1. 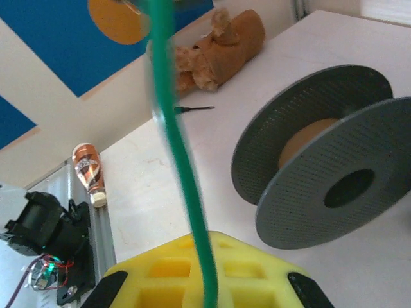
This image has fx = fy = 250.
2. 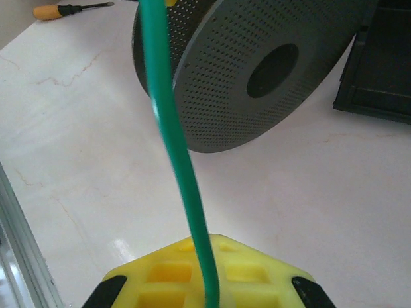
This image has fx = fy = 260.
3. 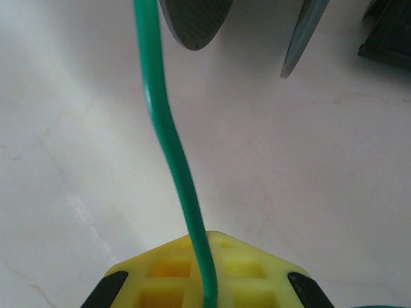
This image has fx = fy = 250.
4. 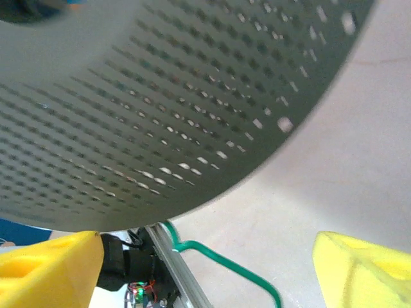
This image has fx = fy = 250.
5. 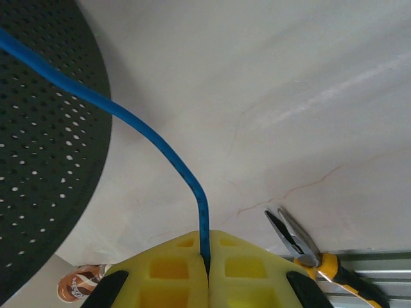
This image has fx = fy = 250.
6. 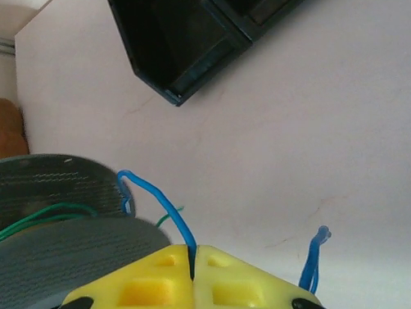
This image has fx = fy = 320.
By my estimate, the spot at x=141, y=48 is 384 millimetres from the camera.
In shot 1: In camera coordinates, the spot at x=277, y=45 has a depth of 646 millimetres.
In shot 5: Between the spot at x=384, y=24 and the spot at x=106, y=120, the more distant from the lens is the spot at x=106, y=120.
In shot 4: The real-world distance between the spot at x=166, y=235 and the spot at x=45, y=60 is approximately 496 millimetres.
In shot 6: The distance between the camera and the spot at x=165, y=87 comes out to 376 millimetres.
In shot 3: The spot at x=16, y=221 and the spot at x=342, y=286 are 264 millimetres apart.
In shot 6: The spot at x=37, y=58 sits 692 millimetres from the camera.
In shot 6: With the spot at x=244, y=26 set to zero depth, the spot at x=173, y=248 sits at -227 millimetres.
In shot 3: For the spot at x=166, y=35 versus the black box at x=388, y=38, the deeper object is the spot at x=166, y=35.
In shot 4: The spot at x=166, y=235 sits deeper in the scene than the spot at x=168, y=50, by 459 millimetres.
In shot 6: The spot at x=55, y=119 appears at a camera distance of 639 millimetres.
